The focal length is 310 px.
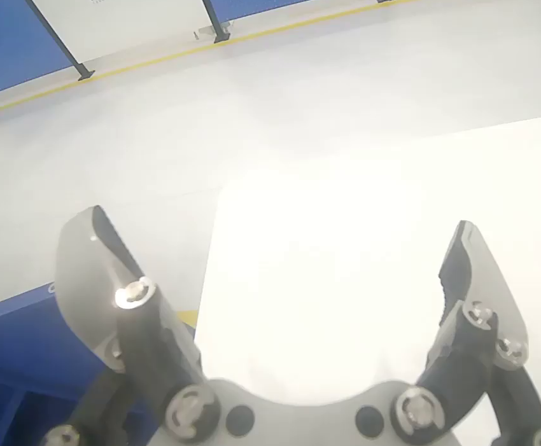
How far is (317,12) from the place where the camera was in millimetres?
2577

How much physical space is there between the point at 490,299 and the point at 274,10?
3.254 m

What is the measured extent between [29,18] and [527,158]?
12.656ft

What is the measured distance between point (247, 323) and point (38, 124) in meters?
3.306

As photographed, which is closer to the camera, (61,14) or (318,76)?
(318,76)

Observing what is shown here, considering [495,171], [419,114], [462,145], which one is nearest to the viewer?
[495,171]

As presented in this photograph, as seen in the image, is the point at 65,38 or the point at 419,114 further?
the point at 65,38

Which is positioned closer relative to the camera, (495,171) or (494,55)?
(495,171)

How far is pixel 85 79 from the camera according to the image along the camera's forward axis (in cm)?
318.7

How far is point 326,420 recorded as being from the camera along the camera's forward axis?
6.0cm

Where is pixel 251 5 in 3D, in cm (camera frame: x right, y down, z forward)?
(-17.5, -192.2, 261.2)

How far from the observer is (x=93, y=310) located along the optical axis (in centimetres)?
8.7

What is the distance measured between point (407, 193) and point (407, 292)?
0.458ft

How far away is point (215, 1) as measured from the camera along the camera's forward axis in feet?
8.589

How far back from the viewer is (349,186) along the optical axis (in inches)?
16.57

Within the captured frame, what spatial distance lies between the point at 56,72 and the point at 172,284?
3.219 metres

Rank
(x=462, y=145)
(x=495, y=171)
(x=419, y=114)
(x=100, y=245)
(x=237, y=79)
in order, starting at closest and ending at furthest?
(x=100, y=245), (x=495, y=171), (x=462, y=145), (x=419, y=114), (x=237, y=79)

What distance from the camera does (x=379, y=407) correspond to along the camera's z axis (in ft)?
0.198

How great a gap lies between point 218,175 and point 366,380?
4.900 feet

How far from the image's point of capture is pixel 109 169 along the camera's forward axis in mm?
2002

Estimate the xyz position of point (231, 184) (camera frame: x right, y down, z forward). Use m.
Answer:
(-0.060, -0.062, 0.494)

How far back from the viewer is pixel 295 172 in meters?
0.469

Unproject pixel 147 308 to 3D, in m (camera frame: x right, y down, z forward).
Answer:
(-0.031, 0.022, 0.083)
